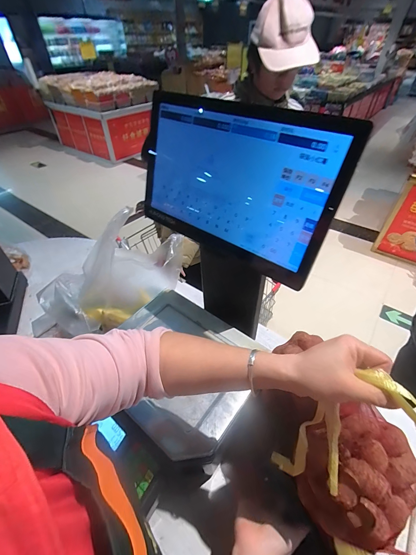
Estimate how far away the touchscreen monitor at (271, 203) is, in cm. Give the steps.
Edge pixels: (147, 137), (356, 168)
Real size ≈ 37.0 cm
Size in pixels = √((356 - 147)² + (168 - 137)²) = 211 px
Focal length ≈ 250 px
Distance from the camera = focal length · real size / size in pixels = 250 · 37.0 / 211 = 43.8 cm
